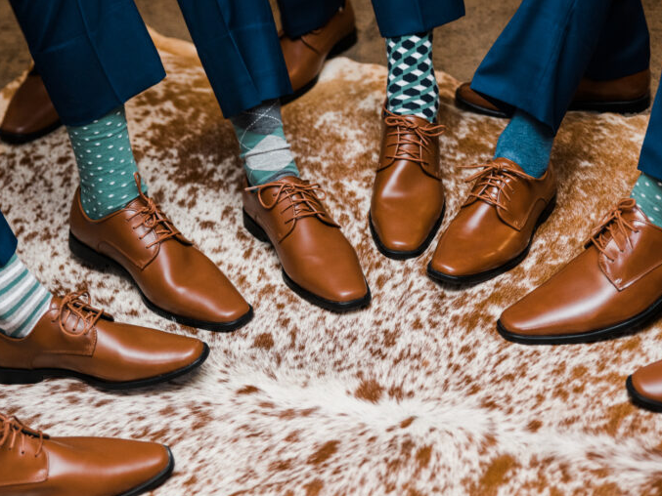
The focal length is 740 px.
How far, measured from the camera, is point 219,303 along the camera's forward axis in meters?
1.23

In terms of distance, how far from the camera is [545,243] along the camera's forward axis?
4.08 ft

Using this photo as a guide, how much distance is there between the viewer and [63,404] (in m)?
1.14

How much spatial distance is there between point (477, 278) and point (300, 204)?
1.08ft

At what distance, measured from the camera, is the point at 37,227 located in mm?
1484

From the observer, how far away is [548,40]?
118cm

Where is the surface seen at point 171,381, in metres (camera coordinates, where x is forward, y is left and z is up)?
(1.17, 0.25, -0.21)

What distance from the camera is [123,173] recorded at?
129 centimetres

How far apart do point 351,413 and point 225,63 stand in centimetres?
63

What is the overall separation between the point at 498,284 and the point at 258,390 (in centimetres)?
42

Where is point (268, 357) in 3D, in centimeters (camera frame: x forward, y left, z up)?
(121, 10, -18)

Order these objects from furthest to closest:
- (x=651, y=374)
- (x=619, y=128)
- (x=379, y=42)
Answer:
(x=379, y=42)
(x=619, y=128)
(x=651, y=374)

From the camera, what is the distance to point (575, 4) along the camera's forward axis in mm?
1164

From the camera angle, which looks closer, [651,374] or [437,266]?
[651,374]

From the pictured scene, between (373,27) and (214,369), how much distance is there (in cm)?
135

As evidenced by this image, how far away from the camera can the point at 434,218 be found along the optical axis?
50.9 inches

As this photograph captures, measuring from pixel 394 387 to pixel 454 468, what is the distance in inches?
8.4

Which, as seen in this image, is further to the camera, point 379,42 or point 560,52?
point 379,42

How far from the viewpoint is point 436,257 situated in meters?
1.20

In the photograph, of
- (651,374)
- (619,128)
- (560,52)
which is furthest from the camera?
(619,128)

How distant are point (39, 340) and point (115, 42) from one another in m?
0.50

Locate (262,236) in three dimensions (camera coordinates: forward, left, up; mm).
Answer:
(1365, 125, 21)

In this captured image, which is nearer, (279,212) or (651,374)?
(651,374)
